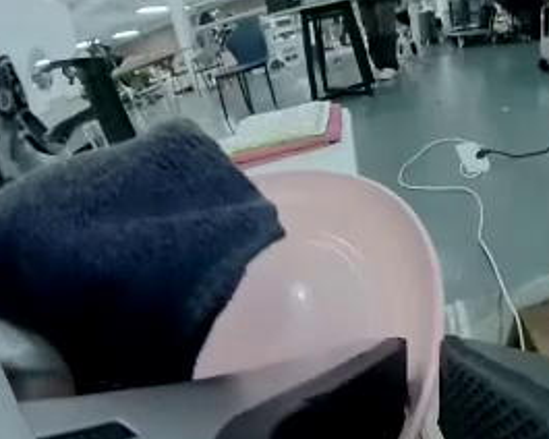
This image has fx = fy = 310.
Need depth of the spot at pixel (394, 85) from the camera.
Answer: 2.328 m
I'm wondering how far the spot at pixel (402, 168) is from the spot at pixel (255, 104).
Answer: 2.283 m
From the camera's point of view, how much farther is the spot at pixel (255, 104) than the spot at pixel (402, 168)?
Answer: 1.958 m
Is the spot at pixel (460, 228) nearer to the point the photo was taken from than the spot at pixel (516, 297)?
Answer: no
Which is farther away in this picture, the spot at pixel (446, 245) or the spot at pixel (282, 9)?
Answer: the spot at pixel (282, 9)
